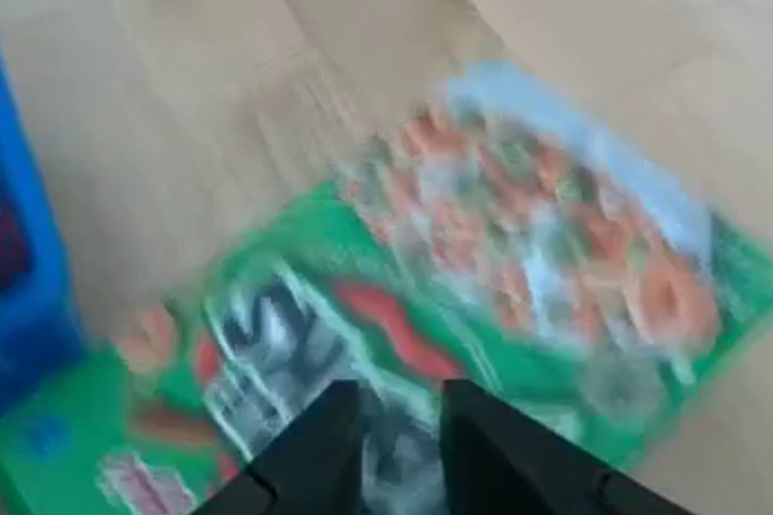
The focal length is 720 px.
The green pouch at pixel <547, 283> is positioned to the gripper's right.
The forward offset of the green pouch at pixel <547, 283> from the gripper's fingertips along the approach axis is 0.022 metres.
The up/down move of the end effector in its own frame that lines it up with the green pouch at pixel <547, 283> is 0.012 metres up.
